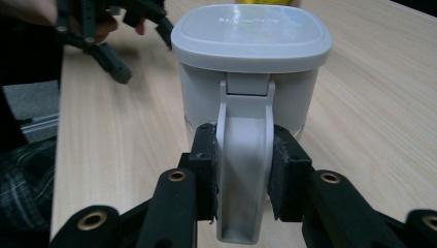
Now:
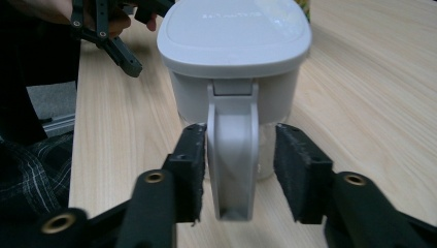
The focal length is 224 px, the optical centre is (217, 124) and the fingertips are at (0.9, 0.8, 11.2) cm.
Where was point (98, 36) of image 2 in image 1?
[85, 42]
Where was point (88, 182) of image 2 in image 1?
[73, 195]
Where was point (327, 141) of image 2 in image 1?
[316, 149]
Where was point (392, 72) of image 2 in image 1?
[377, 80]
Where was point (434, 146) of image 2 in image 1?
[417, 154]
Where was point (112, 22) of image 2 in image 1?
[99, 25]
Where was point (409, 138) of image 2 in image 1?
[394, 147]
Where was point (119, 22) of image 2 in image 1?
[105, 25]
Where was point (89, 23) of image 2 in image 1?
[74, 27]
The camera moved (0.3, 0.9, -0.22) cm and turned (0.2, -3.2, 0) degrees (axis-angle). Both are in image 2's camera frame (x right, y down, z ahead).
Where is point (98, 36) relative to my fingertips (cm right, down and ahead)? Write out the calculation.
Match in image 1: (85, 42)
Lens distortion: small
Corrected for the turn = (85, 42) rotated by (-0.2, 3.2, 0) degrees = (101, 45)
Disparity in y = 45 - 36 = 9 px, too small to triangulate
Estimated depth ~ 20.2 cm
Right of the camera = (x - centre x) * depth / focal length = (98 - 217) * 20.2 / 224 = -10.7 cm
Down from the camera = (y - centre y) * depth / focal length = (36 - 124) * 20.2 / 224 = -7.9 cm
From the fingertips = (right, down, depth) - fingertips = (-10.7, -7.9, 20.2) - (0.9, 0.8, 11.2) = (-11.6, -8.7, 9.0) cm
Would closing now pinch that exact spot? no
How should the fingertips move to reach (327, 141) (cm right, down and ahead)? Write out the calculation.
Match in image 1: (316, 149)
Lens distortion: small
Corrected for the turn = (316, 149) rotated by (-0.2, 3.2, 0) degrees = (331, 150)
Disparity in y = 150 - 141 = 9 px, too small to triangulate
Estimated depth ~ 20.1 cm
Right of the camera = (x - centre x) * depth / focal length = (327 - 217) * 20.1 / 224 = 9.9 cm
Down from the camera = (y - centre y) * depth / focal length = (141 - 124) * 20.1 / 224 = 1.5 cm
From the fingertips = (right, down, depth) - fingertips = (9.9, 1.5, 20.1) - (0.9, 0.8, 11.2) = (9.0, 0.7, 8.9) cm
Would closing now pinch that exact spot? no
